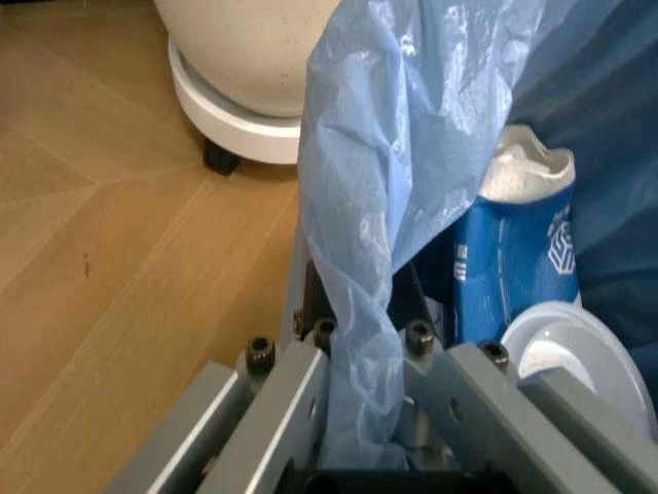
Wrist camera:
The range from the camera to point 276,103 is 47.2 cm.
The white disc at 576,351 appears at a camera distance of 18.5 cm.
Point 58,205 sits 53.5 cm from the camera.
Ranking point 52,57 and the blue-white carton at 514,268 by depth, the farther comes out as point 52,57.
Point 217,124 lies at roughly 50.9 cm from the camera.
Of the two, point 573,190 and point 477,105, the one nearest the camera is point 477,105.
